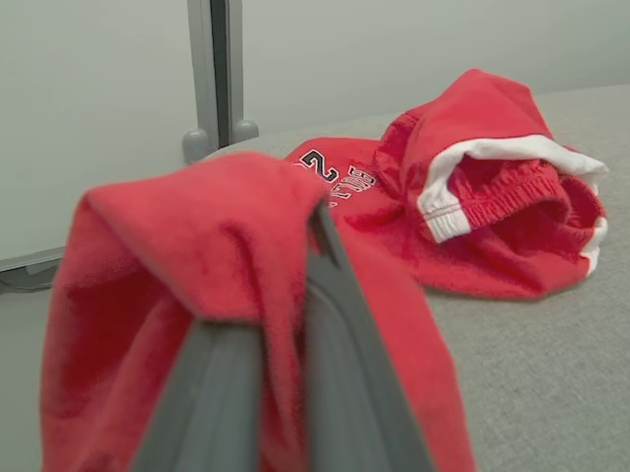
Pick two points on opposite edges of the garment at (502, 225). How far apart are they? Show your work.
True size ≈ 15.2 cm
Endpoints: (396, 120), (565, 287)
Size in the image = sqrt((565 - 396)^2 + (287 - 120)^2) = 238 px
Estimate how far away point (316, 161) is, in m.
0.371
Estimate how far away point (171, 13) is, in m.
0.636
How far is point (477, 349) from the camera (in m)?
0.244
